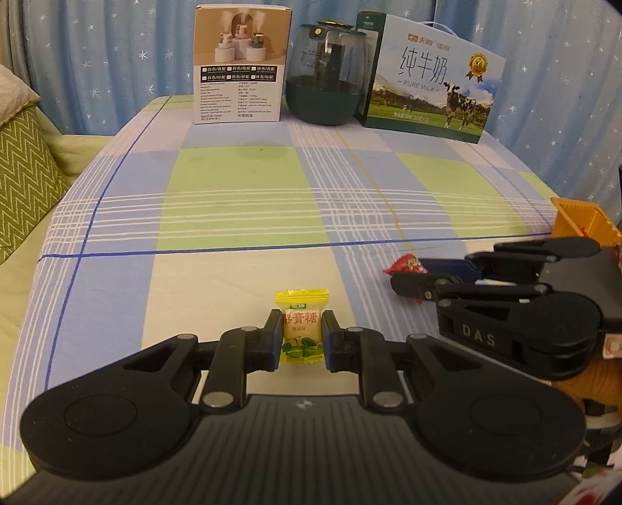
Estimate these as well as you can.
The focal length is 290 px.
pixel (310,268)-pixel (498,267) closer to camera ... pixel (498,267)
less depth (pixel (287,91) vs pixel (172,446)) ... pixel (172,446)
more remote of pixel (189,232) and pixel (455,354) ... pixel (189,232)
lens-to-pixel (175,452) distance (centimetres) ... 4.1
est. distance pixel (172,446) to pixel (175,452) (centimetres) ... 0.2
